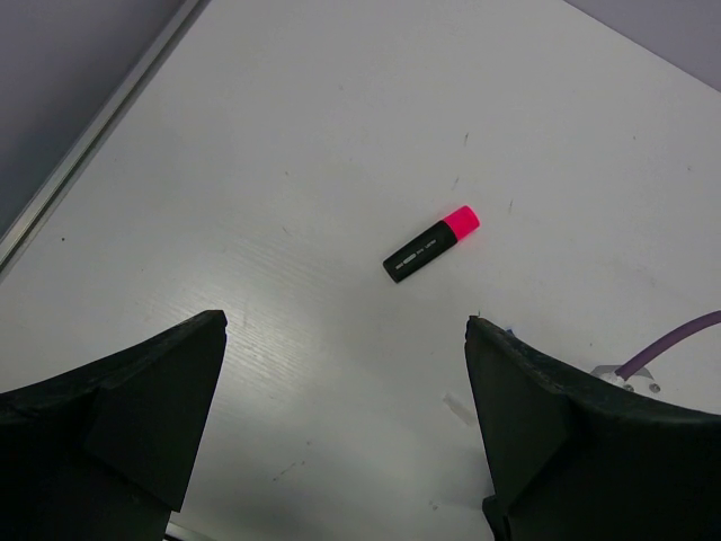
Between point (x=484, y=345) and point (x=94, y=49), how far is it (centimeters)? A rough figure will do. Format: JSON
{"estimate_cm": 43}
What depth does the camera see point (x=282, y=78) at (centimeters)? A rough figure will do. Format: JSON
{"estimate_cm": 43}
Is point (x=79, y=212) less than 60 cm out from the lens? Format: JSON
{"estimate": true}
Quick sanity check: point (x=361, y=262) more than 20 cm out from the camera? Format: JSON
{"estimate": true}
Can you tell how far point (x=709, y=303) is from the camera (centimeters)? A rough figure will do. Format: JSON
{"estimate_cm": 49}
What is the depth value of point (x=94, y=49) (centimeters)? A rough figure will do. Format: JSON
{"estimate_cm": 38}
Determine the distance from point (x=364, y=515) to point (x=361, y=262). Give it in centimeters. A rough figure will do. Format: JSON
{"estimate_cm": 21}
